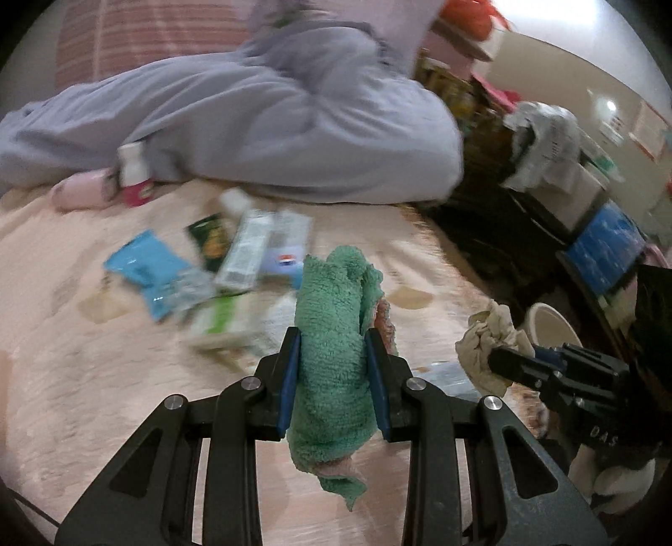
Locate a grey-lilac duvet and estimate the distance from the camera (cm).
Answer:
(251,125), 30.0 cm

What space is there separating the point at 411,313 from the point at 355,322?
0.208m

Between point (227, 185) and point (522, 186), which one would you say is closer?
point (227, 185)

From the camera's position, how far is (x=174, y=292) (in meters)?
0.231

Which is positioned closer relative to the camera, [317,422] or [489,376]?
[317,422]

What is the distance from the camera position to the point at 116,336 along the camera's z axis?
0.201 m

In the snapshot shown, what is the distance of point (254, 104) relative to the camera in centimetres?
28.6

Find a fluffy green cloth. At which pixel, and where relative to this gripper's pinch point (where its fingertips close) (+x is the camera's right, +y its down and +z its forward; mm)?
[331,318], offset (0, -14, -14)

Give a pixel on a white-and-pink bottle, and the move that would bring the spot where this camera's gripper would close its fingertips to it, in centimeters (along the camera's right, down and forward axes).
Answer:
[134, 177], offset (-30.5, -18.3, 16.0)

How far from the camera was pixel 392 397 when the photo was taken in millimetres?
74

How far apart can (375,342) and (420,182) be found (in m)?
0.345

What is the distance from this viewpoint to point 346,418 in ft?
0.315

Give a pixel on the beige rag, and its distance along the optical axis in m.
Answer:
(482, 336), 0.140 m

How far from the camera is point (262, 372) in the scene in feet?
0.297

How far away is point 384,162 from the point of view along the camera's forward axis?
0.327 metres

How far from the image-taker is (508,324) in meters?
0.133

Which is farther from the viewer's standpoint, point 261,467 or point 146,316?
point 146,316

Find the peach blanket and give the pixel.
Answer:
(84, 378)

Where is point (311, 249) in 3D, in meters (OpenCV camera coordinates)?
(-0.029, -0.032, 0.347)

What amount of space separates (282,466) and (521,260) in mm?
1598

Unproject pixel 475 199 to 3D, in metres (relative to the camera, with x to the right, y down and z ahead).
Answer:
(0.842, -0.437, 1.314)

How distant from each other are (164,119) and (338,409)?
1.314ft
